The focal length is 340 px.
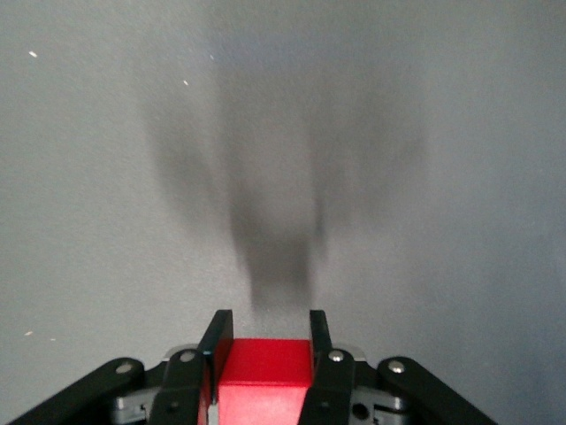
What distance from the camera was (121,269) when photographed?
0.616ft

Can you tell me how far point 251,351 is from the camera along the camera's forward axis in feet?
0.449

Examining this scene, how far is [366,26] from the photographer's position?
171 millimetres

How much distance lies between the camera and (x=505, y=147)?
0.191 metres

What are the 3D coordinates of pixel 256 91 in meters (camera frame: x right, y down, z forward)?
(-0.015, -0.062, 0.174)

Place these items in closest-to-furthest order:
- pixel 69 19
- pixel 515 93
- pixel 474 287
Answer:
pixel 69 19, pixel 515 93, pixel 474 287

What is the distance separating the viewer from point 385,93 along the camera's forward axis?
0.588 feet

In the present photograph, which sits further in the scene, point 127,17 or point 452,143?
point 452,143

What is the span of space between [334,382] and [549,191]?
18.4cm

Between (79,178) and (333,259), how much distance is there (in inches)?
5.64

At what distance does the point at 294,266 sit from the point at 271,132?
0.247ft

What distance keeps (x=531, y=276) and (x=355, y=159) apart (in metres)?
0.137

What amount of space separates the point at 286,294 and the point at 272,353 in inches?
2.56

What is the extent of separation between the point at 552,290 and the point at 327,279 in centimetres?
14.5

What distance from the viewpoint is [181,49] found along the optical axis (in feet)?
0.545

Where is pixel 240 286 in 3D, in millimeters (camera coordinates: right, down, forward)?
(-25, 41, 196)

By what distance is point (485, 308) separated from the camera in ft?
0.698

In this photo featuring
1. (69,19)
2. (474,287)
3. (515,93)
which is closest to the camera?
(69,19)

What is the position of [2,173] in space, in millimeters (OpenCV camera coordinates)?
(-143, -21, 171)

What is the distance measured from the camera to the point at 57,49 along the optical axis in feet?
0.530

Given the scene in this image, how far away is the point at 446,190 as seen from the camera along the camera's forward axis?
0.194m

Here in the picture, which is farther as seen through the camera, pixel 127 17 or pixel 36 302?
pixel 36 302
